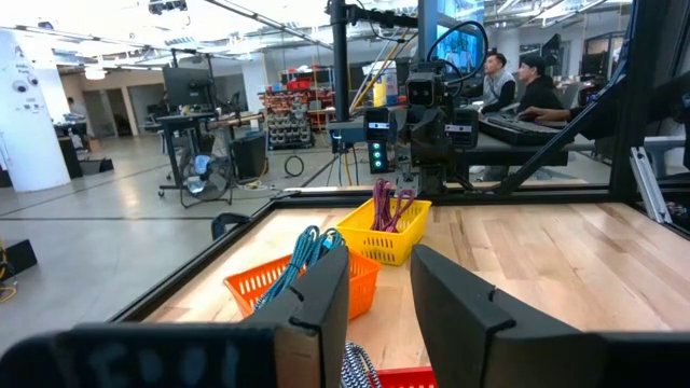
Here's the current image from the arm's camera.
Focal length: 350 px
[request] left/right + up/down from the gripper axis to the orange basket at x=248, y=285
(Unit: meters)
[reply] 0.134m to the left, then 0.191m down
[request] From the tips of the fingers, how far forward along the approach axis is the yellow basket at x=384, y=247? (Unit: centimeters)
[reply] 37.3cm
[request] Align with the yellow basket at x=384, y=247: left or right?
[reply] right
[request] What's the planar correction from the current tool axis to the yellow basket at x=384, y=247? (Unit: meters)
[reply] 0.043m to the right, then 0.194m down
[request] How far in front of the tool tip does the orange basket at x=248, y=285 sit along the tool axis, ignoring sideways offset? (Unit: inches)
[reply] 10.6in
